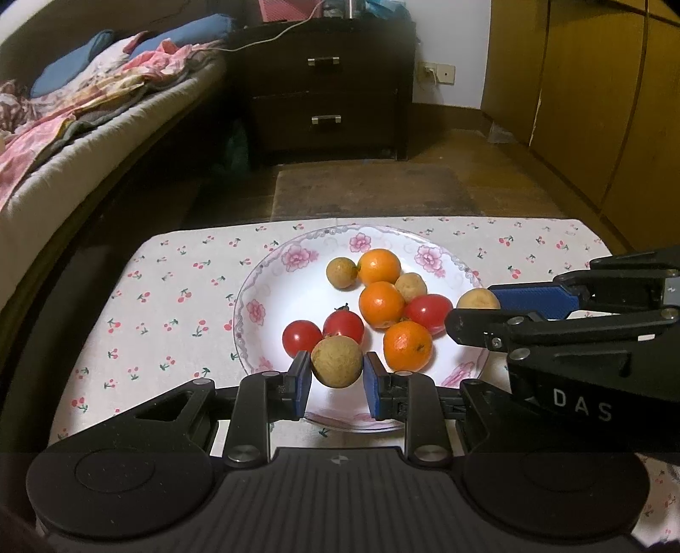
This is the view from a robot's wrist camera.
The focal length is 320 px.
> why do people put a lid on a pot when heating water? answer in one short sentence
a lid traps the heat so the water boils faster.
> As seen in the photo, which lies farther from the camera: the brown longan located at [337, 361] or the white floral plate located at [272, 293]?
the white floral plate
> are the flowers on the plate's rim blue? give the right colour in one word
pink
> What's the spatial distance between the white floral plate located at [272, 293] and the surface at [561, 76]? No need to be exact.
1.03 metres
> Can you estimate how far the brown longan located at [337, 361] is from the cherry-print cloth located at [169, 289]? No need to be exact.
0.21 metres
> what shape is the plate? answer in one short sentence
the plate is round.
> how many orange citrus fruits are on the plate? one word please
three
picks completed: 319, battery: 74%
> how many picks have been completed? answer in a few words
319 picks
